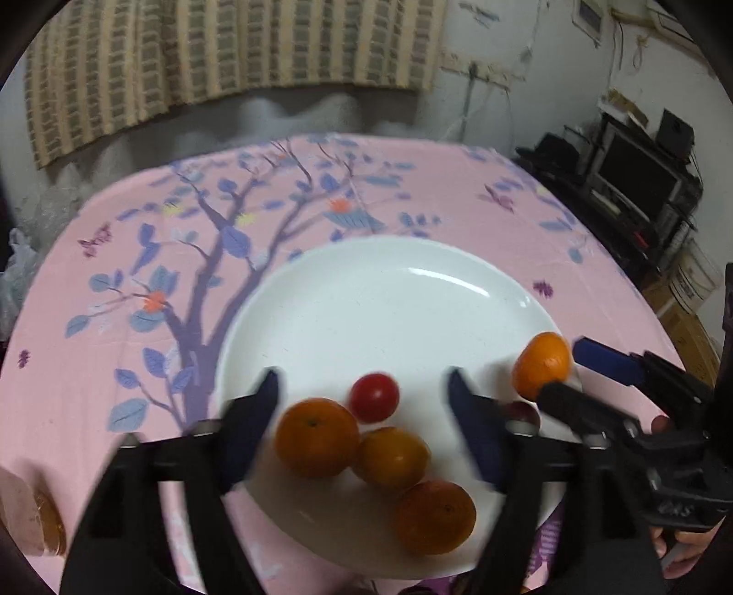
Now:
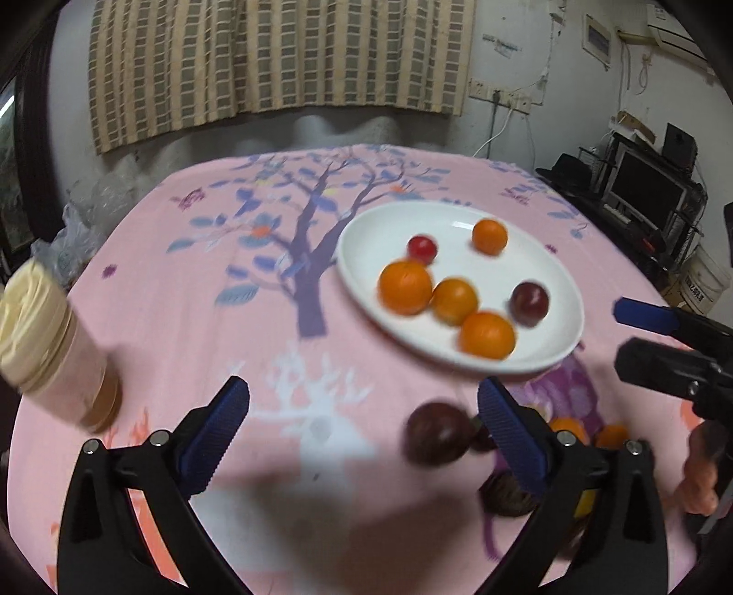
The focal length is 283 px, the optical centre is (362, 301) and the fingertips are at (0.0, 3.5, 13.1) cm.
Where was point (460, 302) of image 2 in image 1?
[399, 469]
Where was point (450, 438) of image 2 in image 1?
out of view
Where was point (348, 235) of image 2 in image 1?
[245, 325]
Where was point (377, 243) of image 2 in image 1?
[291, 327]
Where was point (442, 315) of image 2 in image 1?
[373, 478]
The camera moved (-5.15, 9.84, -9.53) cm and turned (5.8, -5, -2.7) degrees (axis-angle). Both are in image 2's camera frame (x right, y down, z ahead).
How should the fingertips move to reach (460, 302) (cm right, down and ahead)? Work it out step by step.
In image 1: (399, 469)
Lens distortion: too large to triangulate
Estimated depth ≈ 20.5 cm
Right of the camera ≈ 7.4 cm
Down from the camera ≈ 0.1 cm
Offset = (right, down, depth) − fingertips = (7.4, 0.1, 20.5) − (0.0, 3.5, 13.1) = (7.4, -3.4, 7.4) cm
Between the fingers? no
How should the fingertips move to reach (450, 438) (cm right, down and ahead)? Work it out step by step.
In image 1: out of view, so can't triangulate
Estimated depth ≈ 13.6 cm
Right of the camera ≈ 4.8 cm
Down from the camera ≈ 7.5 cm
Offset = (right, down, depth) − fingertips = (4.8, 7.5, 13.6) − (0.0, 3.5, 13.1) = (4.8, 4.0, 0.5) cm
Between the fingers? no
